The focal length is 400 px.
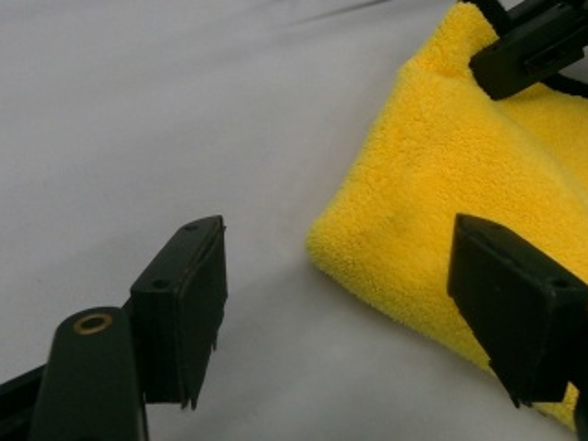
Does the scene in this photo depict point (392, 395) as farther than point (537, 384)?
Yes

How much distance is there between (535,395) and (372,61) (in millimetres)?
171

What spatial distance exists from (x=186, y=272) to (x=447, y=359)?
0.325 feet

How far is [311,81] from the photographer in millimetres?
187

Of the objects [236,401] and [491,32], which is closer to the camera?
[236,401]

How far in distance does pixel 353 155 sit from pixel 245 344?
0.09 metres

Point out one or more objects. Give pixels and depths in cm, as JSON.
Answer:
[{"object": "cloth", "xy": [493, 201], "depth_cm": 12.9}]

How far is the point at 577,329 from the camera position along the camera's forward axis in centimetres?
6.7

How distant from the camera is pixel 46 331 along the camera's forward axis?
0.393ft

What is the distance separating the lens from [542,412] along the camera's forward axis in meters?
0.12

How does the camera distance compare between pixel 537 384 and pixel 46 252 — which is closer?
pixel 537 384

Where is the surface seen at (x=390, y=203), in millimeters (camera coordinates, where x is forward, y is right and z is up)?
(122, 30, 5)

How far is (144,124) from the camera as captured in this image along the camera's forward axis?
163 millimetres

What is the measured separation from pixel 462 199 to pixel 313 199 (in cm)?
5.4

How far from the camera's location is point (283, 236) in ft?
0.48

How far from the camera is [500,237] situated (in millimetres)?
87

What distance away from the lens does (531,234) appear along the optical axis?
0.12 m

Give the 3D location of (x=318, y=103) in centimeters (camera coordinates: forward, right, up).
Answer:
(18.1, 1.1, 5.3)
